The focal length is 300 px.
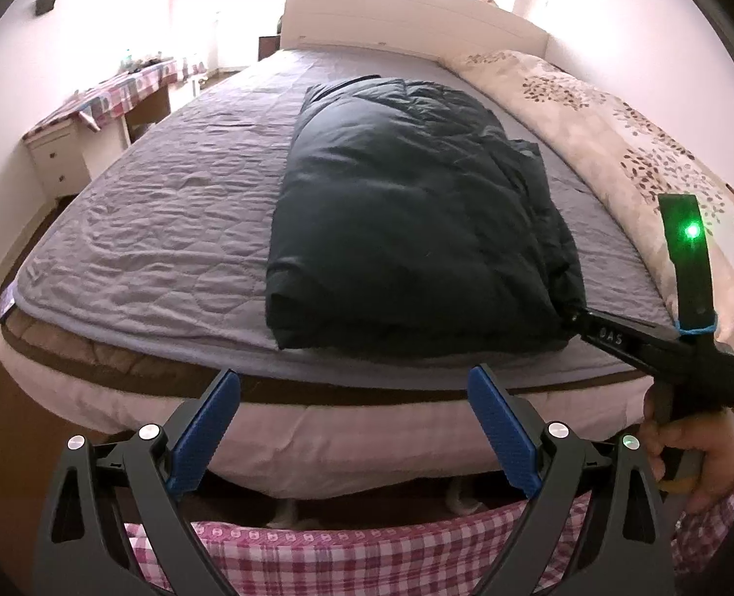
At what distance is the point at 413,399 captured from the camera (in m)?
0.214

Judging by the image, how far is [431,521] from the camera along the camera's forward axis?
1.740 ft

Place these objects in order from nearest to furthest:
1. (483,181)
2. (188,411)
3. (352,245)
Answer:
(188,411), (352,245), (483,181)

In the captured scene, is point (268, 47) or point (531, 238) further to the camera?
point (268, 47)

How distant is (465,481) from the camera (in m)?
0.577

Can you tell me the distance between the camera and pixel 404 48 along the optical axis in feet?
4.601

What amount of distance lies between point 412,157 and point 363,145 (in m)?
0.034

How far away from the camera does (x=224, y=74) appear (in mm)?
2475

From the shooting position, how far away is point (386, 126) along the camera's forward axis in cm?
19.2

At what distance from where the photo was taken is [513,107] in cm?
85.2

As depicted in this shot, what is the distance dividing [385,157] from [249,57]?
394.5 cm

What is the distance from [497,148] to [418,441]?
0.803 ft

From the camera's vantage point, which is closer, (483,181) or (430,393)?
(483,181)

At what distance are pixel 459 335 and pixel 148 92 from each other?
6.150ft

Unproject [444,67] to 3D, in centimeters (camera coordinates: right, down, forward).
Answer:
(50.3, -143.6, 138.7)

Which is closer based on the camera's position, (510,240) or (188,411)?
(188,411)

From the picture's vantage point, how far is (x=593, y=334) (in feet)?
0.442

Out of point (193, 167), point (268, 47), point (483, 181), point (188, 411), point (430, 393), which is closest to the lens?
point (188, 411)

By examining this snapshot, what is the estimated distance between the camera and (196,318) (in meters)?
0.217

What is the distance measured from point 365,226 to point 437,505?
68.0 cm

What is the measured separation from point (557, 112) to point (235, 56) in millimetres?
3704

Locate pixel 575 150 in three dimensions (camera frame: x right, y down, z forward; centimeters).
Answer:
(57.9, -40.0, 58.7)

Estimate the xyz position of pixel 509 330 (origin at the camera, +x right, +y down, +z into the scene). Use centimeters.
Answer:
(9.9, 2.3, 18.7)
